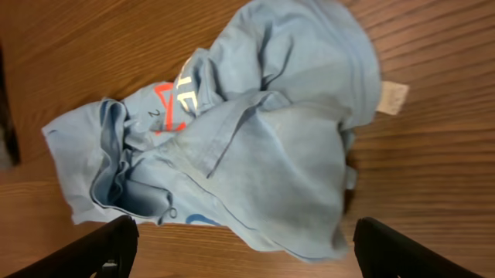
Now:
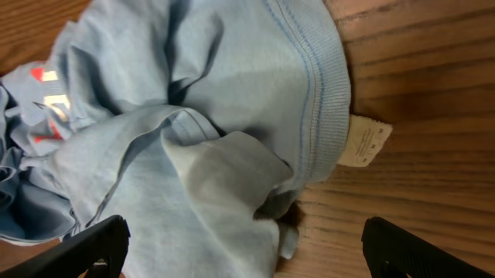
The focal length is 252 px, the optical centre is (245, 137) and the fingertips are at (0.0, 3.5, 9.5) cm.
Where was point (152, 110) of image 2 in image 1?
[253, 94]
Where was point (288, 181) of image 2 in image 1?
[348, 120]
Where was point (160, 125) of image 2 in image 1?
[259, 102]
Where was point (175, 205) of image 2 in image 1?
[269, 158]
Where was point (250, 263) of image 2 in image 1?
[327, 185]
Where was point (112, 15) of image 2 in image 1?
[234, 38]
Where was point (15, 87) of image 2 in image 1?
[136, 103]
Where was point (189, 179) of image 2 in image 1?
[279, 133]
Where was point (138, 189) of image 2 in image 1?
[244, 147]
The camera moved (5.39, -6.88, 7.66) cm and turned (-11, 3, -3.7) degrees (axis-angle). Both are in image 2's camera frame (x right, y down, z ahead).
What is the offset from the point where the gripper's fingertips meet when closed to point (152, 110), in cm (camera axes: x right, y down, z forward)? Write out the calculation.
In image 1: (253, 94)
Lens distortion: small
Corrected for the turn = (253, 94) rotated by (11, -3, 3.7) degrees = (244, 42)
Parallax in x = 244 − 152 = 92 px
Pixels from centre = 244 − 245 = -1 px
Depth = (focal length × move right − pixels from centre × move ahead) / parallax = (252 × 5.39 − (-1) × 7.66) / 92 = (1358.28 − (-7.66)) / 92 = 1365.94 / 92 = 14.8 cm
Right of the camera = (x − centre x) × depth / focal length = (152 − 245) × 14.8 / 252 = -5.5 cm
Down from the camera = (y − centre y) × depth / focal length = (110 − 137) × 14.8 / 252 = -1.6 cm
From the fingertips = (right, down, depth) − fingertips = (-5.5, -1.6, 14.8) − (0.0, 3.5, 9.5) = (-5.5, -5.1, 5.3) cm
Between the fingers? no
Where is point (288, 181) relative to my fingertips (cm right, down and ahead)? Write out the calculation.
In image 1: (348, 120)
Lens distortion: small
Corrected for the turn = (348, 120) rotated by (11, -3, 3.7) degrees = (338, 77)
Parallax in y = 77 − 181 = -104 px
Pixels from centre = 77 − 137 = -60 px
Depth = (focal length × move down − pixels from centre × move ahead) / parallax = (252 × (-6.88) − (-60) × 7.66) / (-104) = (-1733.76 − (-459.6)) / (-104) = -1274.16 / (-104) = 12.3 cm
Right of the camera = (x − centre x) × depth / focal length = (288 − 245) × 12.3 / 252 = 2.1 cm
Down from the camera = (y − centre y) × depth / focal length = (181 − 137) × 12.3 / 252 = 2.1 cm
From the fingertips = (right, down, depth) − fingertips = (2.1, 2.1, 12.3) − (0.0, 3.5, 9.5) = (2.1, -1.4, 2.8) cm
Between the fingers? no
